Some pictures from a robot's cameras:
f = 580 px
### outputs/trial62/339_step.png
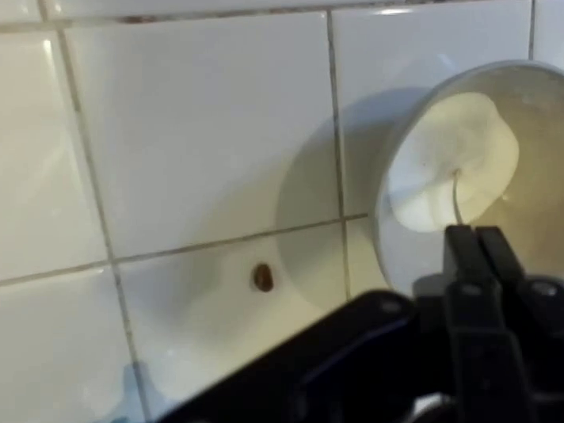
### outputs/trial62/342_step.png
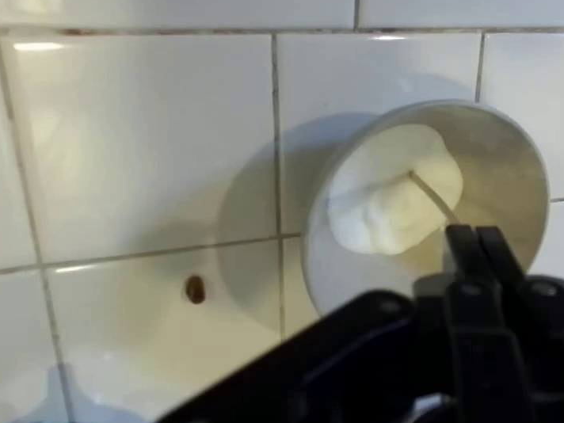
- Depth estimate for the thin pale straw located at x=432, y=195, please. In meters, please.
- 0.318 m
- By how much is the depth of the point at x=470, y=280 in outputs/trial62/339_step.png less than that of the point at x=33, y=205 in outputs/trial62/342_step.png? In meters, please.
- 0.148 m
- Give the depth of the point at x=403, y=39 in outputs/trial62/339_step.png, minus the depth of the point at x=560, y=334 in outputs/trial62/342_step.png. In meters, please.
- 0.176 m
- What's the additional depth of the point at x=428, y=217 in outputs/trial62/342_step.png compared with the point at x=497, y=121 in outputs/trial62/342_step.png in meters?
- 0.057 m
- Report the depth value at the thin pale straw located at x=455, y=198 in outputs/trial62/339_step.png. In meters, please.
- 0.313 m
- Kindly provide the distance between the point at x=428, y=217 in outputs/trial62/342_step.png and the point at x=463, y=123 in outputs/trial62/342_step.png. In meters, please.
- 0.064 m
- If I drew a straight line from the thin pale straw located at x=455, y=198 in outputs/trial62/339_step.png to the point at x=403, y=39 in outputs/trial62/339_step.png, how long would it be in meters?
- 0.093 m
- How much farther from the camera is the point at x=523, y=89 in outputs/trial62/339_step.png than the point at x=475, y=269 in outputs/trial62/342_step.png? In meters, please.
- 0.139 m
